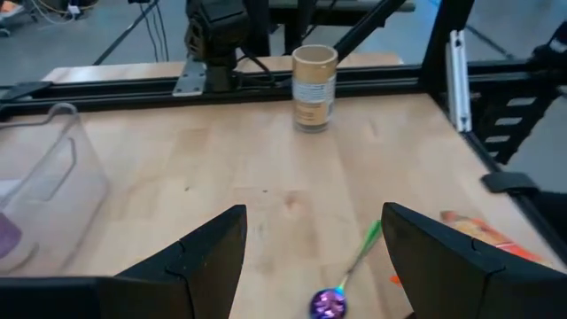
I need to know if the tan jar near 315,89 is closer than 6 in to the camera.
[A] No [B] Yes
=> [A] No
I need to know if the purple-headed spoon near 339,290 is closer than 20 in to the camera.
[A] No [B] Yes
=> [B] Yes
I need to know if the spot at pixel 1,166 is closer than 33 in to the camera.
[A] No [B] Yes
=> [B] Yes
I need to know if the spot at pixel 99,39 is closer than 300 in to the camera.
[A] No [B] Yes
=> [B] Yes
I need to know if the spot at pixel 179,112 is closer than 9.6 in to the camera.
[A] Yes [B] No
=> [B] No
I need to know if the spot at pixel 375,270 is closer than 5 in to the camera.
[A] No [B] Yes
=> [A] No
